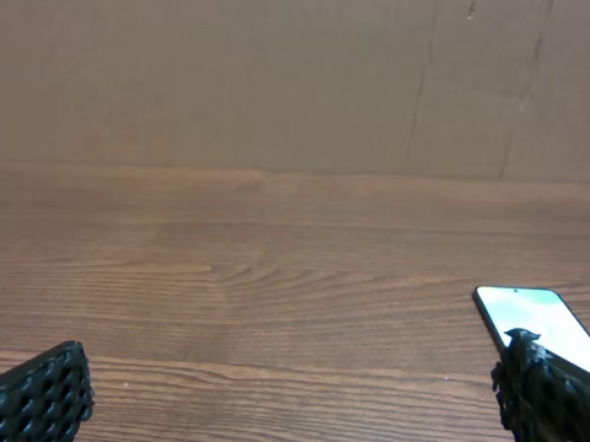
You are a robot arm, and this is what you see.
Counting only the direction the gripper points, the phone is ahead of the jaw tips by 21 cm.
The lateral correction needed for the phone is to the right.
